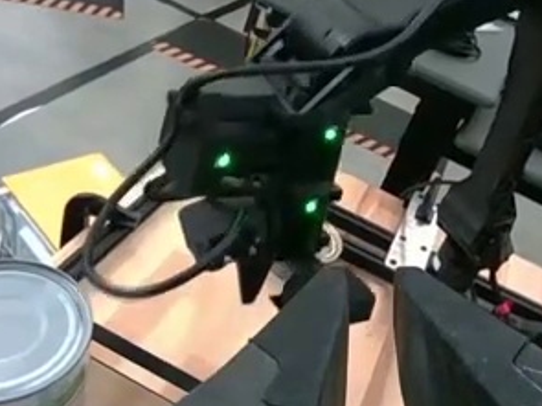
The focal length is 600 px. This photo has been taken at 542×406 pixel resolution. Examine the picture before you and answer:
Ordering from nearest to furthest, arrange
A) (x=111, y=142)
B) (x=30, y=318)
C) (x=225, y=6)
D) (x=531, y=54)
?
(x=30, y=318) → (x=531, y=54) → (x=111, y=142) → (x=225, y=6)

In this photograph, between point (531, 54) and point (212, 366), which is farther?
point (212, 366)

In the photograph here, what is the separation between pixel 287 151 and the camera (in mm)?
408

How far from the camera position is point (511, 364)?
0.218 ft

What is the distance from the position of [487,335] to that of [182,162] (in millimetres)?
338

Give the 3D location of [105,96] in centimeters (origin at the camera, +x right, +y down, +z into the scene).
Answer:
(-65.2, -42.4, 240.8)

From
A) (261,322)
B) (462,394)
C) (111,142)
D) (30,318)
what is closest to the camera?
(462,394)

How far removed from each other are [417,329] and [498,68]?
1026 millimetres

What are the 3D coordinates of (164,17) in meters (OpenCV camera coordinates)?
(-0.539, -0.948, 3.061)

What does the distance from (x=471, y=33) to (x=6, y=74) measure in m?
1.922

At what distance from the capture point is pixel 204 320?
0.637 meters

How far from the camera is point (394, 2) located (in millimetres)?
402

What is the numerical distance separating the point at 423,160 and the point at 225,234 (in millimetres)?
659

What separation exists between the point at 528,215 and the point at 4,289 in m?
2.495

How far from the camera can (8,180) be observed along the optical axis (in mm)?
1567

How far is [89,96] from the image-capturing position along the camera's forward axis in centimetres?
237.9

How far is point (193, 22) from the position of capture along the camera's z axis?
311.3 cm

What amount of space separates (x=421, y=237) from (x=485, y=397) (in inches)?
29.68

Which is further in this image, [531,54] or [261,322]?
[261,322]

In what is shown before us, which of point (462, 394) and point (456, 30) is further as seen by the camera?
point (456, 30)

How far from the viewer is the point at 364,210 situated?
2.760 feet

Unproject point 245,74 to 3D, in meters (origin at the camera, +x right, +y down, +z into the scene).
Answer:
(-0.016, -0.085, 0.392)

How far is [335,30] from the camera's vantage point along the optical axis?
380mm
